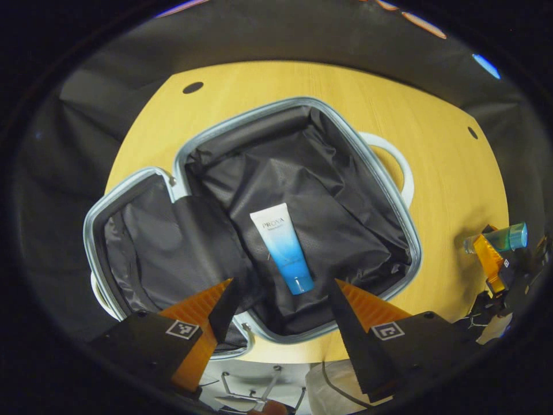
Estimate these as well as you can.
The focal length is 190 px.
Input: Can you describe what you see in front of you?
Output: I see a small case with a dark lining lying on a pale wooden table, with a blue and white tube inside it. My two orange and black gripper fingers reach in from the bottom of the view. Off to the right, another orange and black gripper is next to a greenish cylindrical item.
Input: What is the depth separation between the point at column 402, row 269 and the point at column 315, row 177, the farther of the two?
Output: 7.5 cm
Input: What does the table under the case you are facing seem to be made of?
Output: Light wood or wood laminate
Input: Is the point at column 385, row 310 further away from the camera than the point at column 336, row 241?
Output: No
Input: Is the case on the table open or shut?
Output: Open
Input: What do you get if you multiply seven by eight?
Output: Seven times eight is fifty-six.
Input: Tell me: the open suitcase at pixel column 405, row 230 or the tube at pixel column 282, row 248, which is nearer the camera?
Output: The open suitcase
